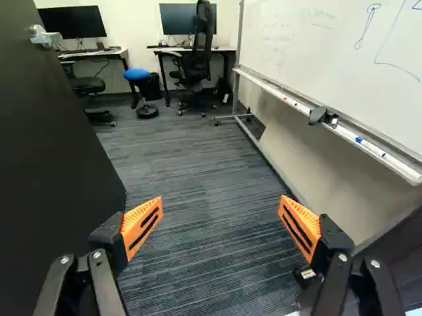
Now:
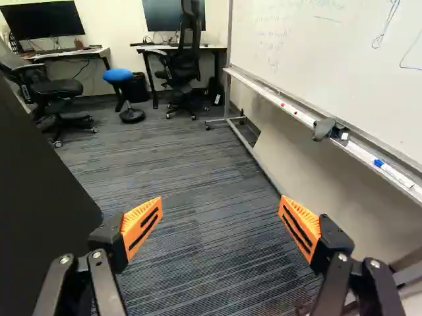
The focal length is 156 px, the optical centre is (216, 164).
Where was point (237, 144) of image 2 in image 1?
[244, 138]
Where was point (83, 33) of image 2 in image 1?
[105, 35]
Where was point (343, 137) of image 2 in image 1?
[333, 122]
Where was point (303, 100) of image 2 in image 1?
[302, 93]
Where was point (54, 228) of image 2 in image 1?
[97, 190]
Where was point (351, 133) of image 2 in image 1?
[340, 119]
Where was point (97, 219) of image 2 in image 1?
[122, 195]
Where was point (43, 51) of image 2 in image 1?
[67, 50]
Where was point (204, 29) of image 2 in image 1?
[215, 33]
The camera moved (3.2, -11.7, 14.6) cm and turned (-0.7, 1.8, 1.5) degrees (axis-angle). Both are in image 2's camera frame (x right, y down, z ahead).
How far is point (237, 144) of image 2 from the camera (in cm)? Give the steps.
In image 1: (244, 138)
Lens distortion: small
Without the rotation = (244, 138) rotated by (0.7, -1.8, -1.5) degrees = (238, 136)
Shift in y = 136 - 144 = -8 px, too small to triangulate
Depth ≈ 173.6 cm
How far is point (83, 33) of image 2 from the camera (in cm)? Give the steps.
In image 1: (105, 35)
Lens distortion: too large to triangulate
Depth ≈ 194.9 cm
